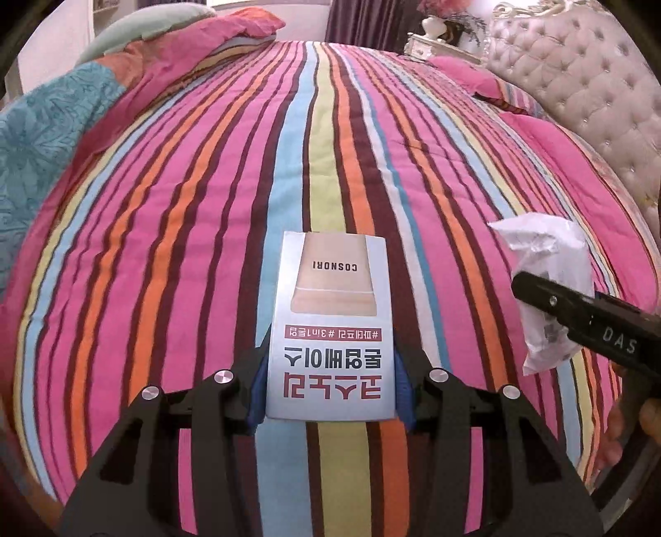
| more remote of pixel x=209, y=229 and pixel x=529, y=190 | Pixel x=529, y=190. |
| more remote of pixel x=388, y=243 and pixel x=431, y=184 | Pixel x=431, y=184. |
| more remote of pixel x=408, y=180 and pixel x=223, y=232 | Pixel x=408, y=180. |
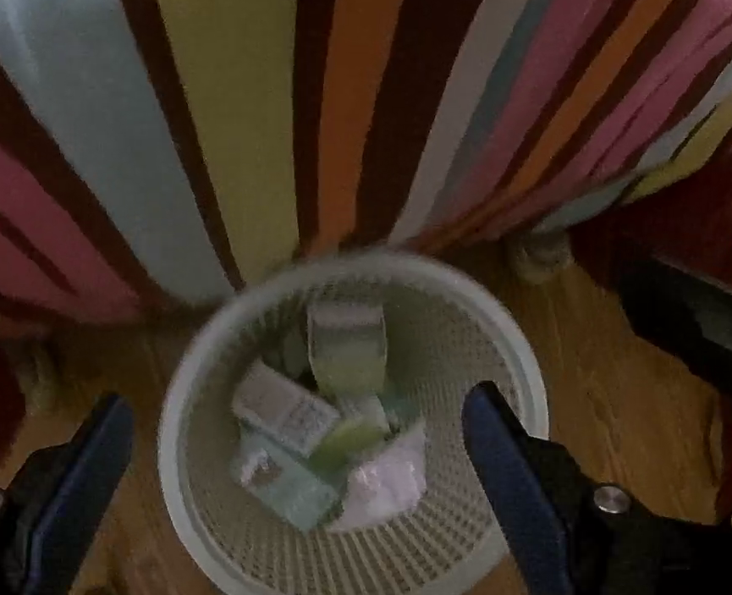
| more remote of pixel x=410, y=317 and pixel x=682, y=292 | Pixel x=410, y=317. |
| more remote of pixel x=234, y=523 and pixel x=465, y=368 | Pixel x=465, y=368. |
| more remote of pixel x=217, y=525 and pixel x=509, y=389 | Pixel x=509, y=389. |
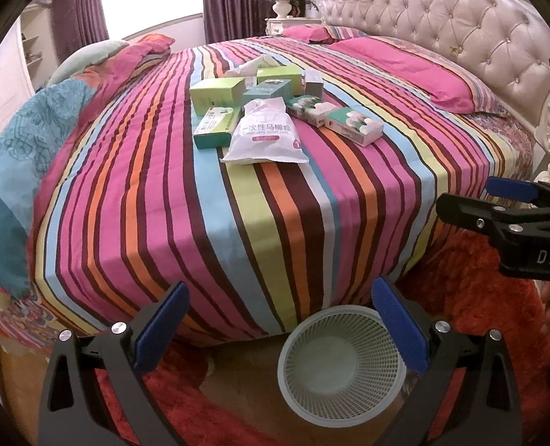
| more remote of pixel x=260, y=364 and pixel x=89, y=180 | Pixel x=260, y=364. |
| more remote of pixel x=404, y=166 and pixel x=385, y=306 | Pixel x=404, y=166. |
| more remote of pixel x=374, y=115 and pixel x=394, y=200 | Pixel x=374, y=115. |
